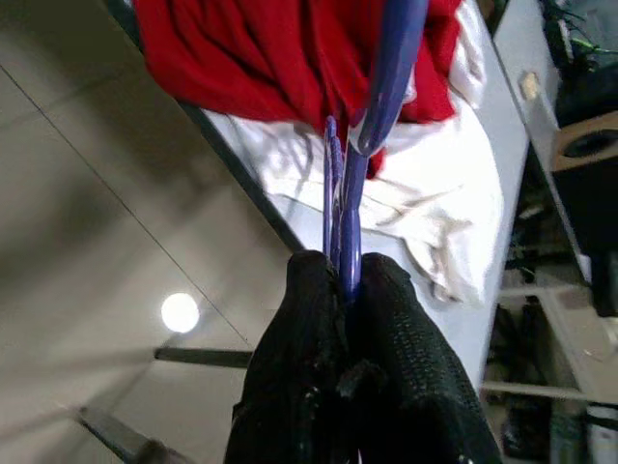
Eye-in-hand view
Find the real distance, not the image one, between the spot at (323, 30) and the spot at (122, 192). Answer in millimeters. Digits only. 819
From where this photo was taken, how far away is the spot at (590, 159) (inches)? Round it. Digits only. 36
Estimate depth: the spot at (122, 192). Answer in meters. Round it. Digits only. 0.93
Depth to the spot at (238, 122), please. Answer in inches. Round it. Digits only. 10
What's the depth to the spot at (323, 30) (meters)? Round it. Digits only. 0.25
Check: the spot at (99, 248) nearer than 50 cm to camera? No.
